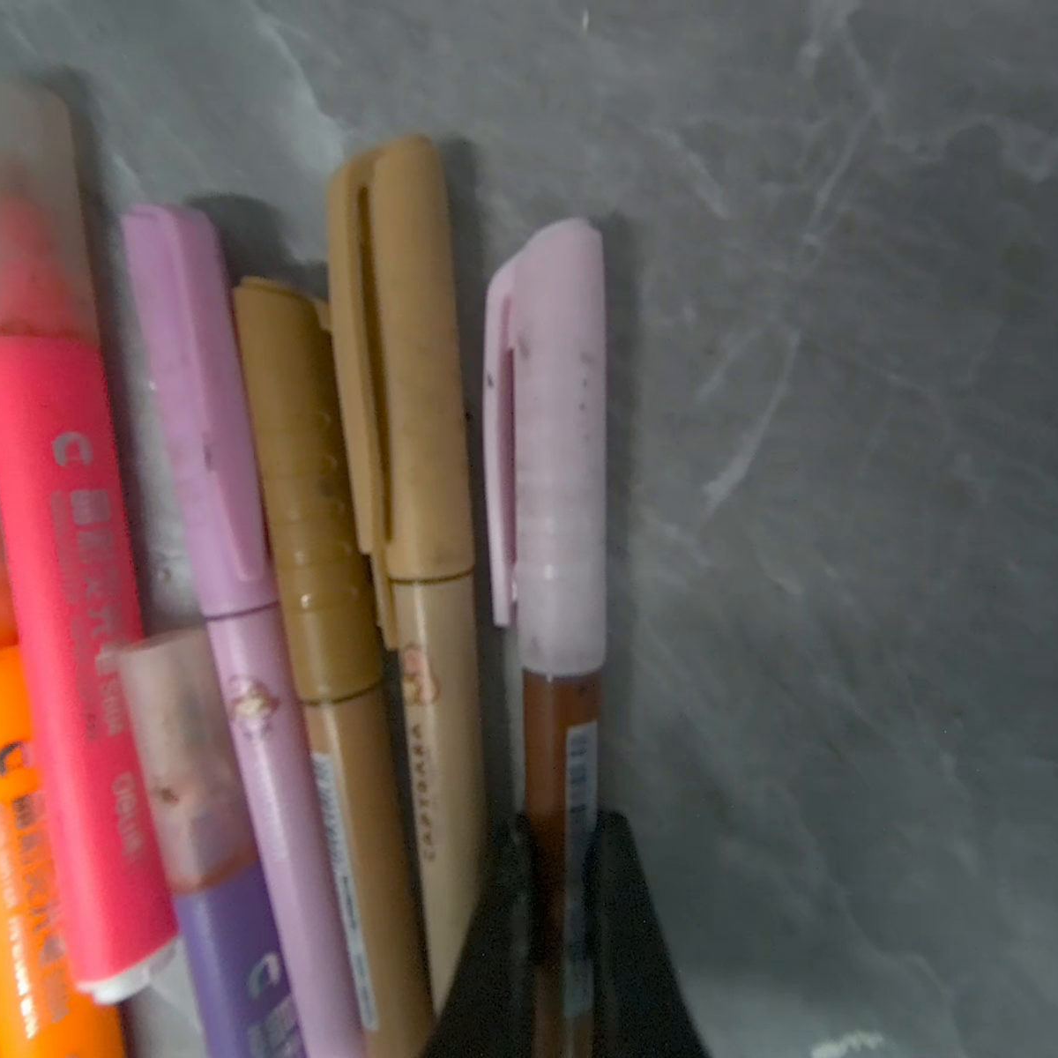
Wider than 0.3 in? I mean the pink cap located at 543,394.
Yes.
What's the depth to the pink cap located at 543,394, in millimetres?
80 mm.
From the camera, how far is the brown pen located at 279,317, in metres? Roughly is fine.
0.08 m.
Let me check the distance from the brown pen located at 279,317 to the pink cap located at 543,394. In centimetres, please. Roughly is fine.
4 cm.
